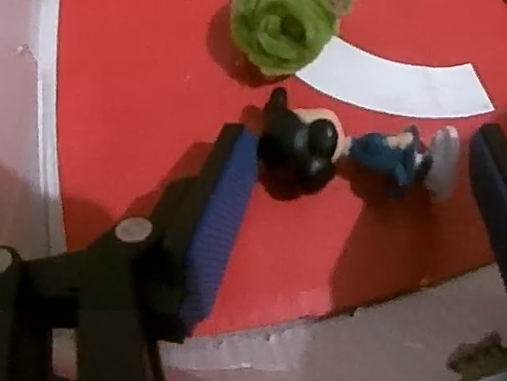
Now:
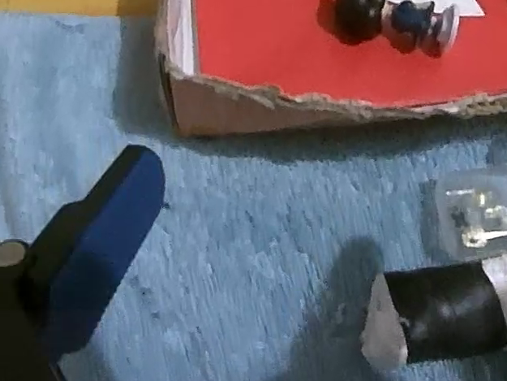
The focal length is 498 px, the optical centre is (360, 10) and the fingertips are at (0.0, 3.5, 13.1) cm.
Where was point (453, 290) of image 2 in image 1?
out of view
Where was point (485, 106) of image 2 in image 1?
[495, 351]
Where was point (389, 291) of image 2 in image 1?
out of view
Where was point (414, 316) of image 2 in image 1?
out of view
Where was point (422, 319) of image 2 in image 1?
out of view
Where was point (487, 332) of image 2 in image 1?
out of view
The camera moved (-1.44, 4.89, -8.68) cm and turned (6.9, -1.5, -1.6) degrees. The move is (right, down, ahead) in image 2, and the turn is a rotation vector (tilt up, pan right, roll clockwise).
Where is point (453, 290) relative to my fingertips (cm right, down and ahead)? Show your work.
Match in image 1: out of view, so can't triangulate
Depth by eye ≈ 13.8 cm
Right of the camera ≈ 3.0 cm
Down from the camera ≈ 8.8 cm
From the fingertips = (right, down, depth) - fingertips = (3.0, 8.8, 13.8) - (0.0, 3.5, 13.1) = (3.0, 5.3, 0.7) cm
Between the fingers? no
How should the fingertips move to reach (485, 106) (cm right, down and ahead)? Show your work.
Match in image 1: (495, 351)
Lens distortion: too large to triangulate
Depth by eye ≈ 15.8 cm
Right of the camera = (x - centre x) · depth / focal length = (485 - 360) · 15.8 / 498 = 4.0 cm
Down from the camera = (y - centre y) · depth / focal length = (106 - 10) · 15.8 / 498 = 3.0 cm
From the fingertips = (right, down, depth) - fingertips = (4.0, 3.0, 15.8) - (0.0, 3.5, 13.1) = (4.0, -0.5, 2.7) cm
Between the fingers? no
